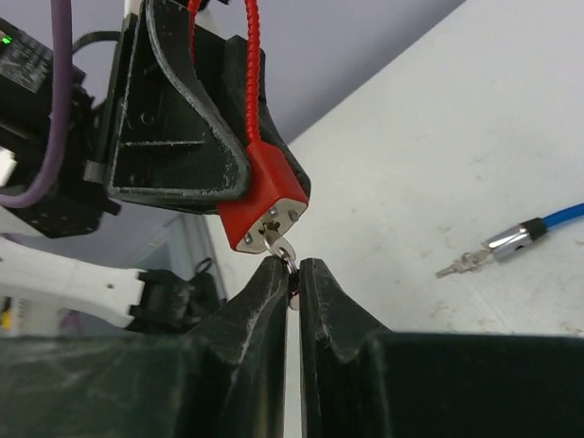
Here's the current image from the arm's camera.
1. how far away is the point at (366, 287) from the camera in this shot
Roughly is fine.
0.53 meters
2. I need to know which of the point at (291, 181) and the point at (227, 244) is farther from the camera.
the point at (227, 244)
3. For this image, determine the depth of the point at (17, 169). Roughly is fine.
0.31 meters
4. Which one is farther, camera-wise: the point at (381, 282) or the point at (486, 324)?
the point at (381, 282)
